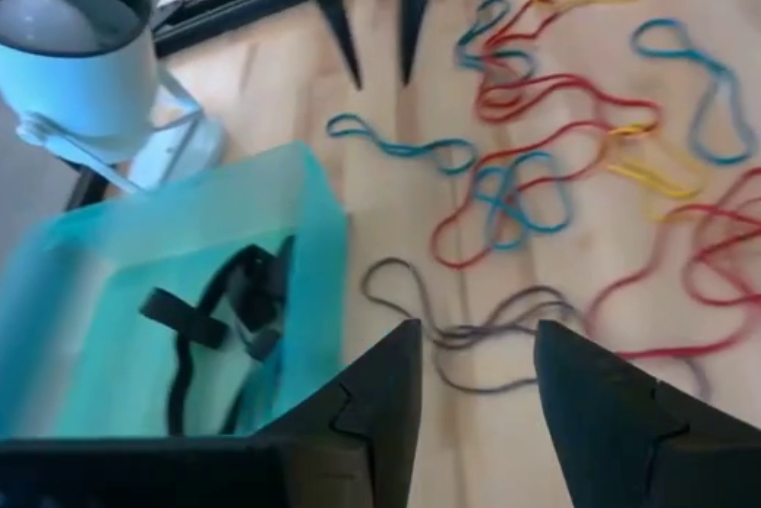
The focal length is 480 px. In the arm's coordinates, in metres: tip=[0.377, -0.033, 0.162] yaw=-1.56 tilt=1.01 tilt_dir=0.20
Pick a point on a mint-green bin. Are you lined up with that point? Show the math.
Mint-green bin: pixel (70, 360)
Spot straight below the gripper: (550, 477)
Gap right in the image: about -0.360 m
Gap up in the image: about 0.104 m
Image right, in the arm's axes = (cos(yaw), sin(yaw)) = (cos(-1.56), sin(-1.56)) = (0.011, -1.000)
Image up, in the arm's axes = (-sin(yaw), cos(yaw)) = (1.000, 0.011)
Move = gap right * image right + gap up * image up = -0.360 * (0.011, -1.000) + 0.104 * (1.000, 0.011) = (0.100, 0.361) m
Goal = tip + move = (0.377, -0.033) + (0.100, 0.361) = (0.477, 0.328) m
Distance to move = sqrt(0.100^2 + 0.361^2) = 0.375 m
Lined up (within 0.02 m)? 0.375 >= 0.02, so no
